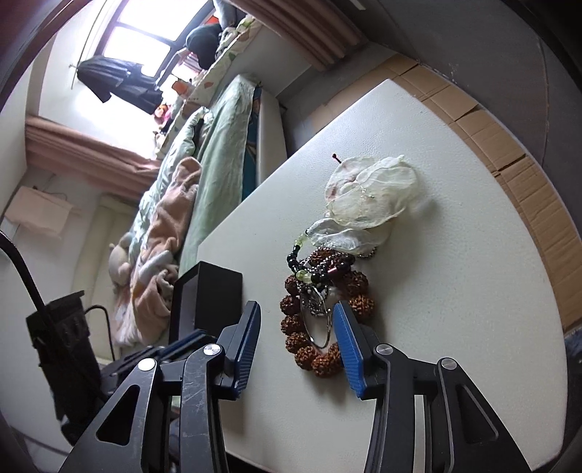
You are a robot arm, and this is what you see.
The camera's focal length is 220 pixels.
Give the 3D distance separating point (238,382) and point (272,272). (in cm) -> 17.2 cm
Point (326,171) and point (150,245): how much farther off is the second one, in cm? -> 33.8 cm
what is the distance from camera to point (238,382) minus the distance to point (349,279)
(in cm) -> -8.0 cm
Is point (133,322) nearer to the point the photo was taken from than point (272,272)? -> no
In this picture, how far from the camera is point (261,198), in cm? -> 30.1 cm
